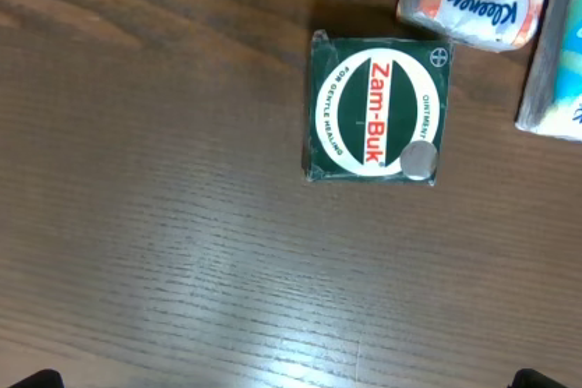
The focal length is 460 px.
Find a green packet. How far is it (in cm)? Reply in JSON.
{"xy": [378, 97], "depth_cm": 19.9}
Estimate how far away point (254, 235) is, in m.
0.243
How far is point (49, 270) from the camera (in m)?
0.252
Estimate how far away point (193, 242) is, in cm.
24.5
